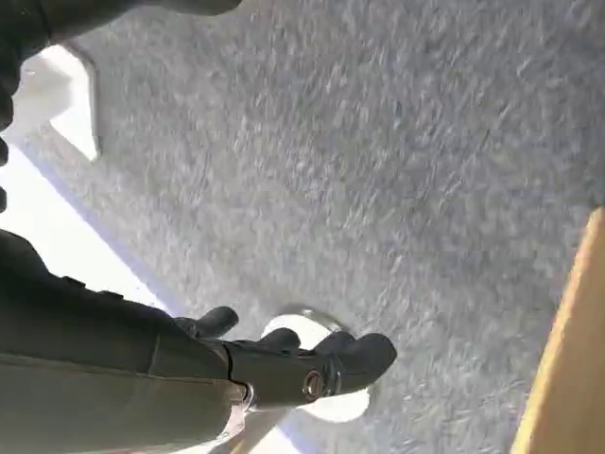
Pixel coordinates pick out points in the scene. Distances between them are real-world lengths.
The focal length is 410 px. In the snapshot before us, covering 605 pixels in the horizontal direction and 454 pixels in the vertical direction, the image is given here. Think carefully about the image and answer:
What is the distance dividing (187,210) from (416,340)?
661 millimetres

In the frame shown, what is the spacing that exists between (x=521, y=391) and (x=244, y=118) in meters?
0.720

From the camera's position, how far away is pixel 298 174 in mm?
805

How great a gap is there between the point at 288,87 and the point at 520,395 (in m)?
0.685

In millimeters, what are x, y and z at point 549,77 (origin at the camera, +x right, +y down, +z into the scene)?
(296, -180, 504)

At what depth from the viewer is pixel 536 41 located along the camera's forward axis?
495 millimetres

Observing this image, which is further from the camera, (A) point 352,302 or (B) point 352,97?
(A) point 352,302

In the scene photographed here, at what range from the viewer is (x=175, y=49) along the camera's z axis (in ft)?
2.809

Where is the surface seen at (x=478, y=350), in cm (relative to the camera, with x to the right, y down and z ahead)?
(31.5, 22.1, 74.3)

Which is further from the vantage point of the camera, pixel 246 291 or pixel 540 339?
pixel 246 291

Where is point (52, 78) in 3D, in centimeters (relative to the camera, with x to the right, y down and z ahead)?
(-70.9, -42.3, 112.1)

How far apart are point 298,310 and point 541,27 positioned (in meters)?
0.728

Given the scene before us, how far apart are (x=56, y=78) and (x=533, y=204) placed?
1.218 metres

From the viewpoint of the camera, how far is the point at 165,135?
1006 mm

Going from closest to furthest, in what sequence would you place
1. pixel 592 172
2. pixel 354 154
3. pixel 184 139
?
pixel 592 172 → pixel 354 154 → pixel 184 139

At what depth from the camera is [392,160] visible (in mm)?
674

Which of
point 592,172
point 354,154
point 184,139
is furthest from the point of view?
point 184,139

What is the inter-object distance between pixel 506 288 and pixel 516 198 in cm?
15.7

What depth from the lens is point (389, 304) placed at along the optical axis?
2.684ft

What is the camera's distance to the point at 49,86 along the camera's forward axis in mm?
1103

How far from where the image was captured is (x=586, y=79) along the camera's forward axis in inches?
19.10

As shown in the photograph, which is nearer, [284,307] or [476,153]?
[476,153]

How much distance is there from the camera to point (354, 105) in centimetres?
66.9
